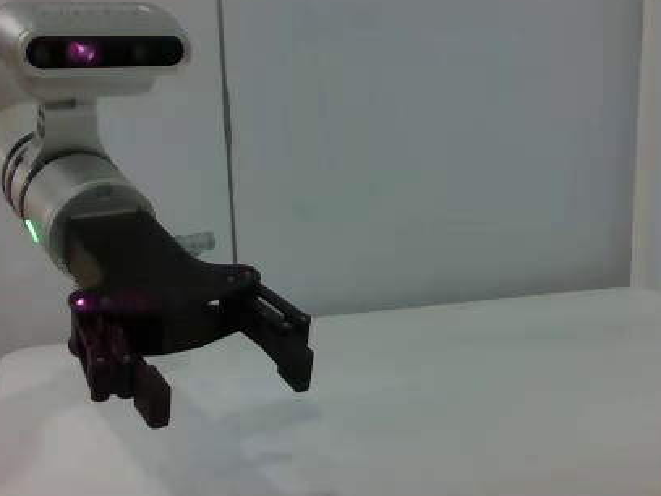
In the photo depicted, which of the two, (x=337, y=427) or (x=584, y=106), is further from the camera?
(x=584, y=106)

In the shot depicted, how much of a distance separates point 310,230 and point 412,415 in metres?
0.260

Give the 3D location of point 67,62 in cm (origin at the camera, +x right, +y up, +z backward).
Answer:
(-12.3, 8.7, -46.4)

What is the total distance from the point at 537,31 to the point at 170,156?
1.114ft

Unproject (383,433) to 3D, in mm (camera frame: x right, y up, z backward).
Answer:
(33, -118, -621)

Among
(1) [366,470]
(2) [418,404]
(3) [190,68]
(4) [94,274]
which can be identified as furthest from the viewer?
(3) [190,68]

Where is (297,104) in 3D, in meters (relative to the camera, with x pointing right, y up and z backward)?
(-0.028, 0.121, -0.827)

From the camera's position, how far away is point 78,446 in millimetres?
609

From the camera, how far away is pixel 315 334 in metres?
0.821

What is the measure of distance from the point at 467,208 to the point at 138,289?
524 millimetres

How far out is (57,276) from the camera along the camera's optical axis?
809 mm

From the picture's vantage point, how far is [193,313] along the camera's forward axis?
0.421 metres

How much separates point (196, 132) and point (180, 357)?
18.6 cm

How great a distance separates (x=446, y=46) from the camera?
0.848 meters

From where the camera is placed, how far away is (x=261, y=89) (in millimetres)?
814

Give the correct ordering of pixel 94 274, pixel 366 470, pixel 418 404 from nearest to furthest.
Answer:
1. pixel 94 274
2. pixel 366 470
3. pixel 418 404

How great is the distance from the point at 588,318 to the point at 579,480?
325 millimetres

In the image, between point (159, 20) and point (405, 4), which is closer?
point (159, 20)

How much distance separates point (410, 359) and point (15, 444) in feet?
0.975

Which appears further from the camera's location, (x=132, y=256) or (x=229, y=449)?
(x=229, y=449)

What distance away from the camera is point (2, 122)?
539 mm

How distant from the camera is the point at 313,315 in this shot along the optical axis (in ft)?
2.907

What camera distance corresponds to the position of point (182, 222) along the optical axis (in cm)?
82.7
